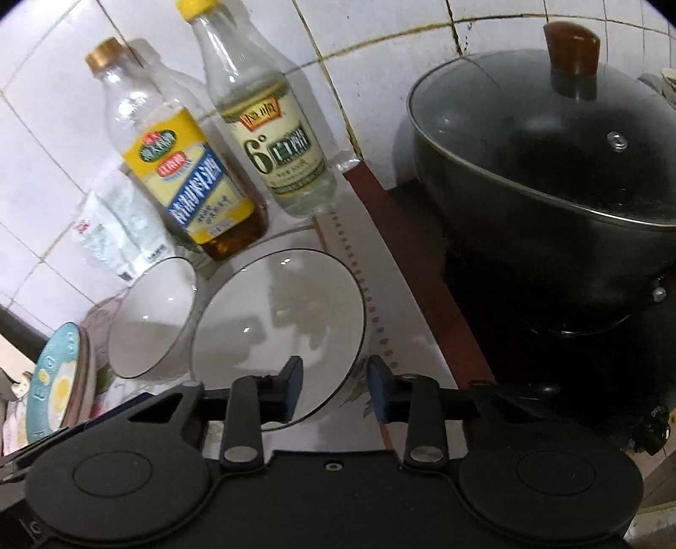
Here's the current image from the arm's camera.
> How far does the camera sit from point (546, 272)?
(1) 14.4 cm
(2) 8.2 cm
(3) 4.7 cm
1
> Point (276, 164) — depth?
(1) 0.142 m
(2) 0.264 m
2
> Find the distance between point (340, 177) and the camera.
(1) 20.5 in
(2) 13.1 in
2
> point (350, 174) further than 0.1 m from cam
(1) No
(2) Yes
2
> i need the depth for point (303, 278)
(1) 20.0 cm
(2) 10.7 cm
1
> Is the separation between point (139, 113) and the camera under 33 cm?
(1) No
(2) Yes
2
